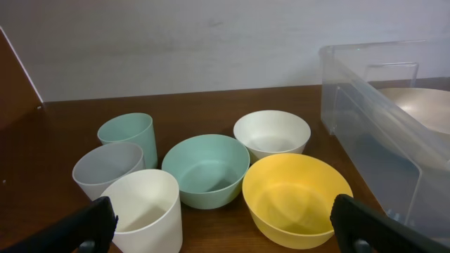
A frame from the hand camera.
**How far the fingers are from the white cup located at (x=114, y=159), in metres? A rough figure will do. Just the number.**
0.25

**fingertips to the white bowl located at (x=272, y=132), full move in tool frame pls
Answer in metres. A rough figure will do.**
0.08 to the right, 0.12 down, 0.30 forward

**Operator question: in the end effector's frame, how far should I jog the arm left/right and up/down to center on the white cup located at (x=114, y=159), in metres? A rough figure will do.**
0.15 to the left, 0.10 down

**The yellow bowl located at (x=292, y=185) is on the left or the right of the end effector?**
right

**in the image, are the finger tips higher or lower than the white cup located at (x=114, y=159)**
lower

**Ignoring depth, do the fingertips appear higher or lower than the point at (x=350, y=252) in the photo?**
higher

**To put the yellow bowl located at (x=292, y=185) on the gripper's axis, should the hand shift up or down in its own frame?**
down

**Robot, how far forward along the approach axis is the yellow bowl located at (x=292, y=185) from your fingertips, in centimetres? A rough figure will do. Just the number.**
18

